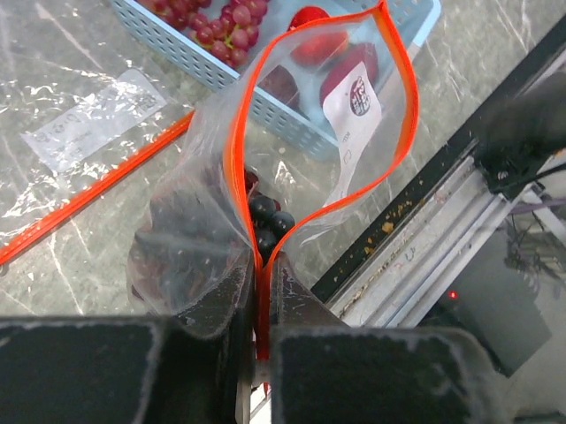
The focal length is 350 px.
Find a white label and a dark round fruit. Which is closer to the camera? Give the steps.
White label: at (112, 110), depth ~ 36.9 cm
Dark round fruit: at (281, 221), depth ~ 23.7 cm
Compare the depths: 23.7 < 36.9
Closer to the camera: dark round fruit
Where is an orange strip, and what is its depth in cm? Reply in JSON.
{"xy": [57, 216], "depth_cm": 34.2}
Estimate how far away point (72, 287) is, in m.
0.340
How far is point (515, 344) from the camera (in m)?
0.847
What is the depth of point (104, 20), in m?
0.380
